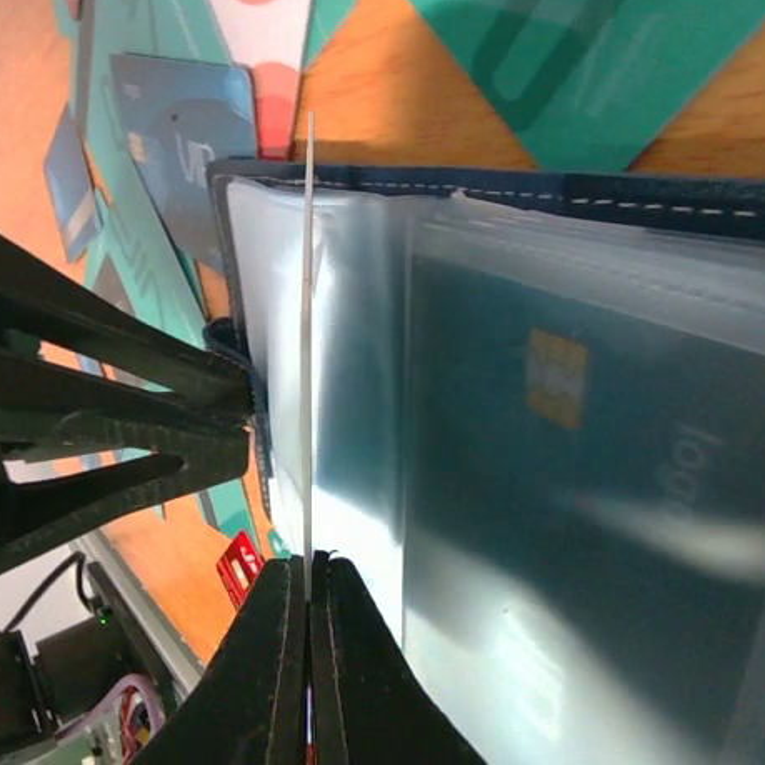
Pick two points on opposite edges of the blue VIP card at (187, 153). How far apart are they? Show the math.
Physical size ≈ 5.3 cm
Endpoints: (180, 60), (196, 259)
Size in the image = sqrt((196 - 180)^2 + (259 - 60)^2) = 200 px
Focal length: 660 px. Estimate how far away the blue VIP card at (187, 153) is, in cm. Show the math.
Depth = focal length * physical size / size in the image = 660 * 5.3 / 200 = 17.5 cm
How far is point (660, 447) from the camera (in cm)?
6.8
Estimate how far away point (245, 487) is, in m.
0.212
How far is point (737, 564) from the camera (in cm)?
6.3
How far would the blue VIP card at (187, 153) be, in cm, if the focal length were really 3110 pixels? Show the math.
Depth = focal length * physical size / size in the image = 3110 * 5.3 / 200 = 82.4 cm
